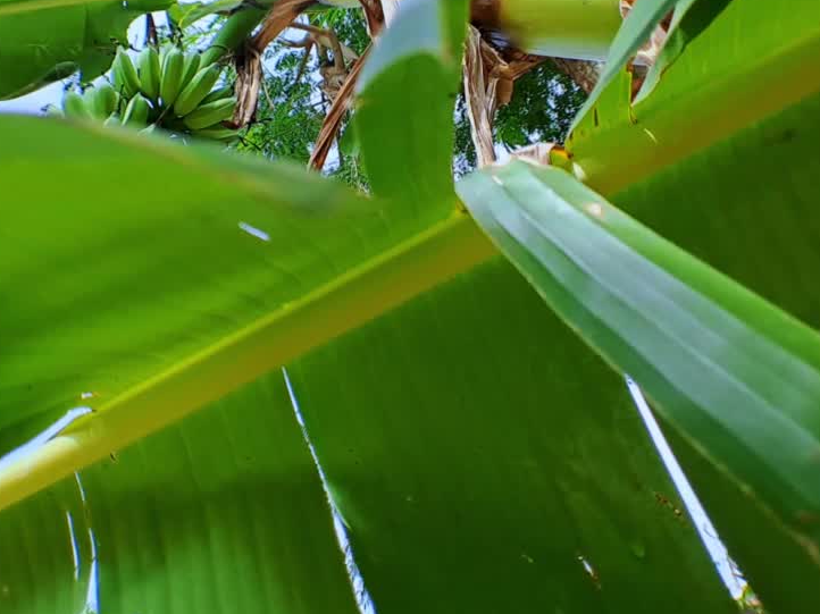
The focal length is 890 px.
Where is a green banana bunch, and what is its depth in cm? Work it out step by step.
Position in the image: (158, 95)
Endpoints: (66, 91), (235, 98)
Span in the image = √((235 - 66)² + (98 - 91)²) = 169 px
Physical span ≈ 40.0 cm
Distance = focal length · physical span / span in the image = 890 · 40.0 / 169 = 210.7 cm
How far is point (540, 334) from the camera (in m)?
0.880
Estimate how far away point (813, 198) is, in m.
0.833
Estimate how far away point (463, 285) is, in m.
0.898
